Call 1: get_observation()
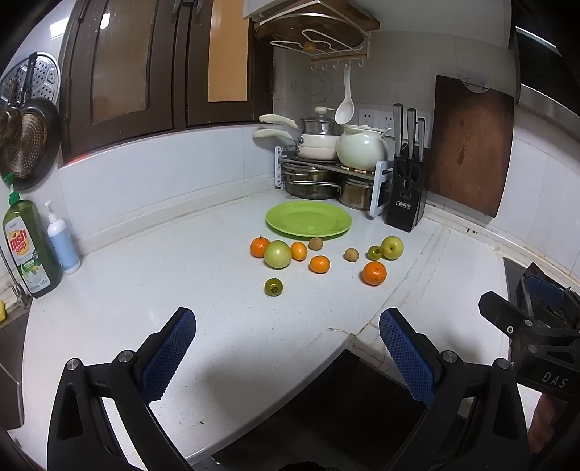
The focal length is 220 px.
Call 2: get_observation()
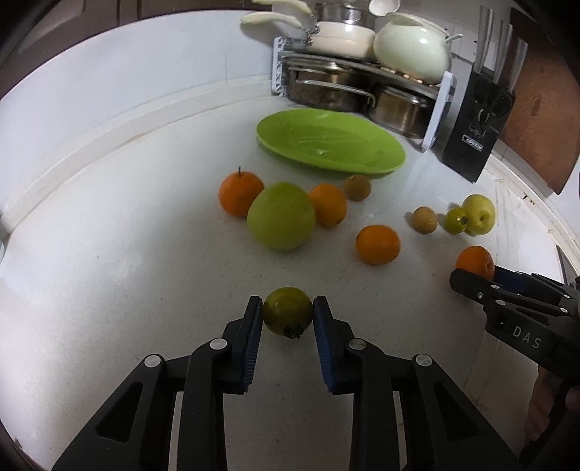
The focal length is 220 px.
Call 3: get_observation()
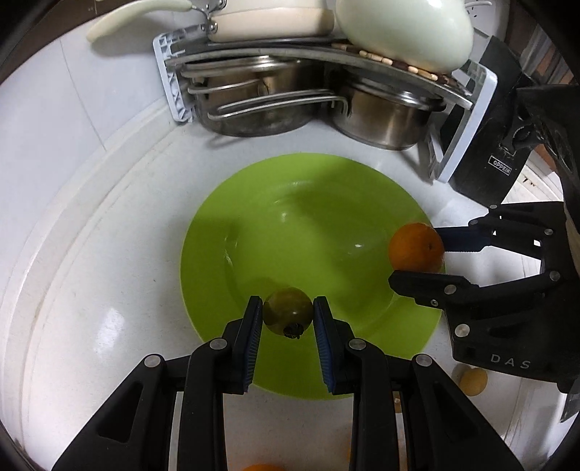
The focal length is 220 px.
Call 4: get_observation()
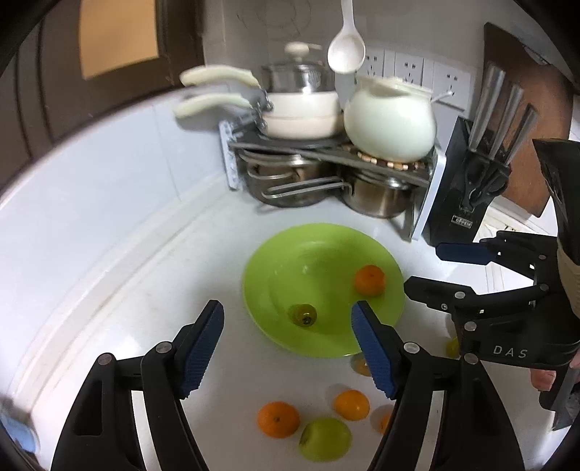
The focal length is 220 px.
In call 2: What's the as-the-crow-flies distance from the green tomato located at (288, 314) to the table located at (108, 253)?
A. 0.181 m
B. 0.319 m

A

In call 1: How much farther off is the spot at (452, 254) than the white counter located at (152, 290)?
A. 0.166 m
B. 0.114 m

B

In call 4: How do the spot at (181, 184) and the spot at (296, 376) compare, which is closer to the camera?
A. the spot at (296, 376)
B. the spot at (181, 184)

A

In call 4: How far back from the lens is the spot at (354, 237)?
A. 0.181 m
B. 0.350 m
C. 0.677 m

B

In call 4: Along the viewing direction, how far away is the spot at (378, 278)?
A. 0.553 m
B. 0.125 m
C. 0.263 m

C

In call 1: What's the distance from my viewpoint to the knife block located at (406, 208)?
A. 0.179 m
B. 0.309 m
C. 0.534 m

C

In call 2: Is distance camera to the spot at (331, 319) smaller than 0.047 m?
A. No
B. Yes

A

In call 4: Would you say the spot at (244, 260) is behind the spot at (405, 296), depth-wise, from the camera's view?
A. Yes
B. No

A

